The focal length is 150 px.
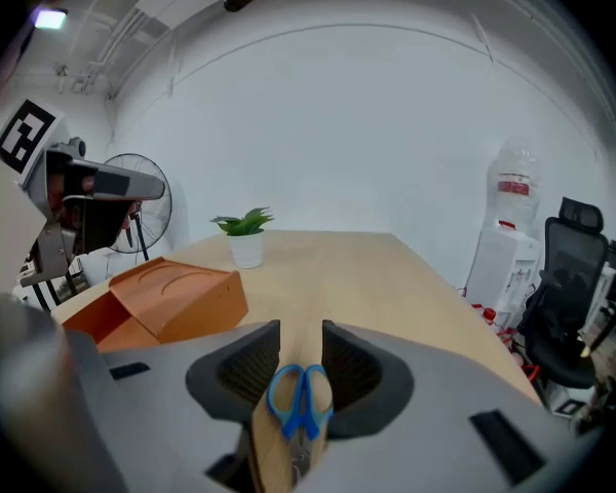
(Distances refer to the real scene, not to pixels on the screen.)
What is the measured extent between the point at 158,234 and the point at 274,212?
977 millimetres

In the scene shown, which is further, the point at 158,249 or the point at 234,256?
the point at 158,249

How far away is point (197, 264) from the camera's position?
434 millimetres

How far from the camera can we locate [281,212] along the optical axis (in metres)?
0.863

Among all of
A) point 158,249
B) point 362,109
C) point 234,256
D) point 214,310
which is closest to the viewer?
point 214,310

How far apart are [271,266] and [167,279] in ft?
0.845

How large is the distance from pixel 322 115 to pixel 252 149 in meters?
0.434

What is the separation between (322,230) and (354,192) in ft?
0.862

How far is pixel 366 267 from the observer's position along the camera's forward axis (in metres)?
0.405

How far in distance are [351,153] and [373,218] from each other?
1.140 feet

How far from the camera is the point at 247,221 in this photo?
378 mm

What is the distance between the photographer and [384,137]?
2.081 feet

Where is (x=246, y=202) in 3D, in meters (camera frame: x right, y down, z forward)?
(-0.372, -0.267, 0.889)

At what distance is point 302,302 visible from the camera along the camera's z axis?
275 mm

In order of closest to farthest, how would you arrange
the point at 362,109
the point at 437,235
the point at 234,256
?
the point at 234,256
the point at 362,109
the point at 437,235

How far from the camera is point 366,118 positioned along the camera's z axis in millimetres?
622

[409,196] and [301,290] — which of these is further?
[409,196]

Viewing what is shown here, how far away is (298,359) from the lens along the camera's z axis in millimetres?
164

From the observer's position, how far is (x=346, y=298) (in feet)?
0.927

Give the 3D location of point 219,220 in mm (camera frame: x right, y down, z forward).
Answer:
(-234, -69, 372)

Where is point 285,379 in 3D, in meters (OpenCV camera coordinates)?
(-0.023, 0.144, 0.137)

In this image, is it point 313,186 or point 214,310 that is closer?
point 214,310

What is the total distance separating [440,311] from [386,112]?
0.885m
